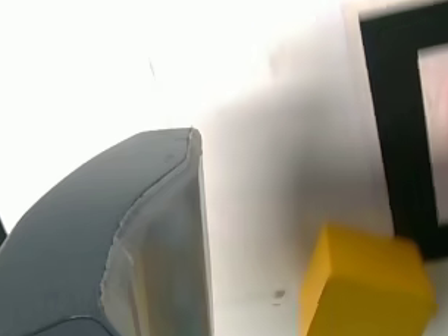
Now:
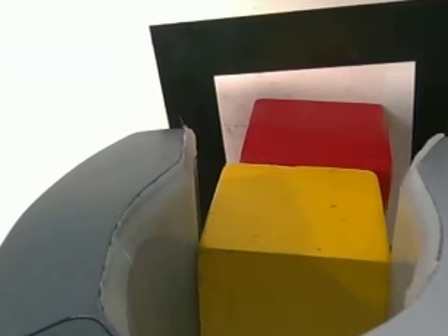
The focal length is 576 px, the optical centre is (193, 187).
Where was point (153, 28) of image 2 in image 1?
[362, 22]
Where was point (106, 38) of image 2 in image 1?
[318, 36]
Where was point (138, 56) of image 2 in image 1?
[348, 48]
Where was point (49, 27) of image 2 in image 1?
[265, 33]
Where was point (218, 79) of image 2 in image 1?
[421, 59]
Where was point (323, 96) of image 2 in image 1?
out of view
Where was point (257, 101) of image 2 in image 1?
out of view
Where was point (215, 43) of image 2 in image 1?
[419, 25]
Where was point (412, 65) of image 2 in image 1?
out of view
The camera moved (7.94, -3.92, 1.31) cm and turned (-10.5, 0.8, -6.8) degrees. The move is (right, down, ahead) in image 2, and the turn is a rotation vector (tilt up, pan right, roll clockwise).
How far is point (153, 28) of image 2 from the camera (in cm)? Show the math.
Match in image 1: (362, 22)
Lens distortion: small
Corrected for the turn = (362, 22) rotated by (10.5, -0.8, 6.8) degrees = (391, -76)
Parallax in x = 391 - 153 = 238 px
Pixels from centre = 391 - 193 = 198 px
Depth = (focal length × move right - pixels from centre × move ahead) / parallax = (576 × 7.94 - 198 × 1.31) / 238 = (4573.44 - 259.38) / 238 = 4314.06 / 238 = 18.1 cm
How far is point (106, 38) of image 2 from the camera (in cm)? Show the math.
Match in image 1: (318, 36)
Lens distortion: small
Corrected for the turn = (318, 36) rotated by (10.5, -0.8, 6.8) degrees = (342, -66)
Parallax in x = 342 - 106 = 236 px
Pixels from centre = 342 - 193 = 149 px
Depth = (focal length × move right - pixels from centre × move ahead) / parallax = (576 × 7.94 - 149 × 1.31) / 236 = (4573.44 - 195.19) / 236 = 4378.25 / 236 = 18.6 cm
